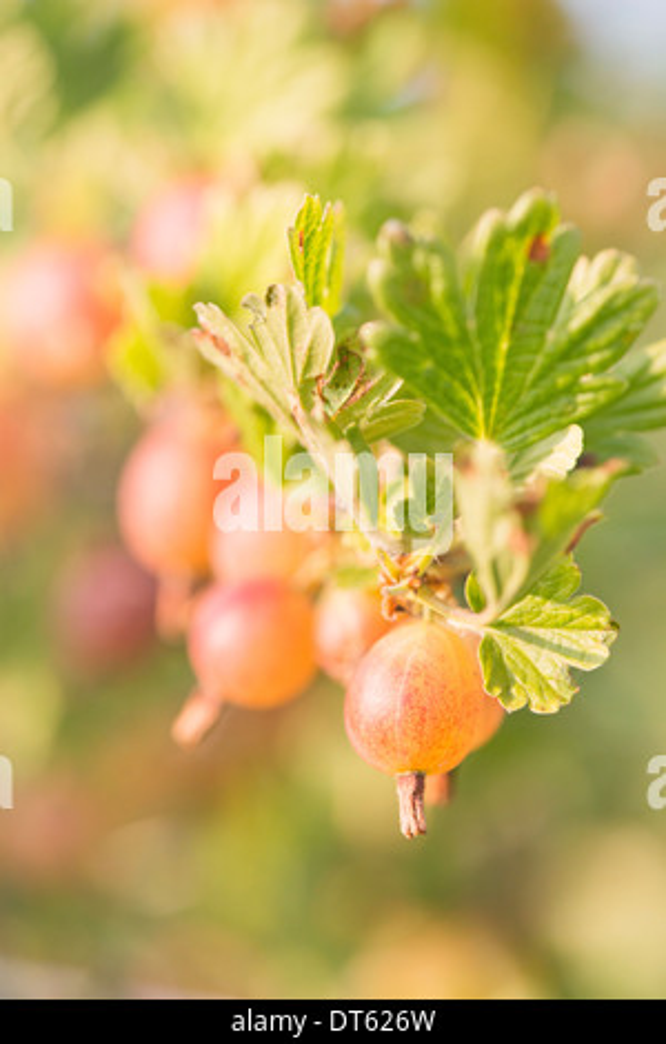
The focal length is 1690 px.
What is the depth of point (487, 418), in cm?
20.8
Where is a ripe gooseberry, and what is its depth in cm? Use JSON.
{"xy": [416, 709], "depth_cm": 19.9}
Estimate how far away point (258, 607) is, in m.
0.25
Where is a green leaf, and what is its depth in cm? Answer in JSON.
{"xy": [520, 520], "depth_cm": 18.2}
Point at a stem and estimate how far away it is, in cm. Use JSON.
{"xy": [449, 611], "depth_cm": 20.1}
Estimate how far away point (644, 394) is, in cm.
21.8
